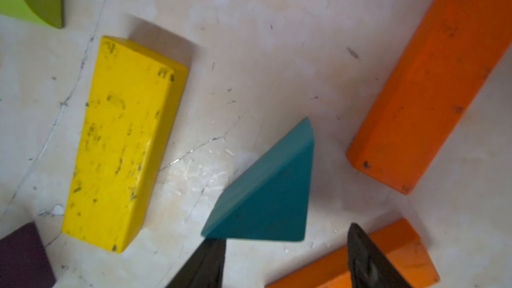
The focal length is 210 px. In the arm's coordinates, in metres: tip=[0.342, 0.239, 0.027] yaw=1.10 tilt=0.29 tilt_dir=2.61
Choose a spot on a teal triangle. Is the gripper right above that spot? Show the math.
Teal triangle: at (266, 191)
Where the gripper would land: (281, 216)
Offset right in the picture: about -0.006 m
Offset up in the picture: about 0.027 m
Picture right, in the arm's axes = (cos(yaw), sin(yaw)) = (cos(1.10), sin(1.10)) = (0.454, 0.891)
Picture up, in the arm's axes = (-sin(yaw), cos(yaw)) = (-0.891, 0.454)
Move = offset right * picture right + offset up * picture up = -0.006 * (0.454, 0.891) + 0.027 * (-0.891, 0.454) = (-0.027, 0.007) m
New position = tip + move = (0.342, 0.239) + (-0.027, 0.007) = (0.315, 0.246) m
Distance to move = sqrt((-0.027)^2 + 0.007^2) = 0.028 m
Lined up (within 0.02 m)? 0.028 >= 0.02, so no
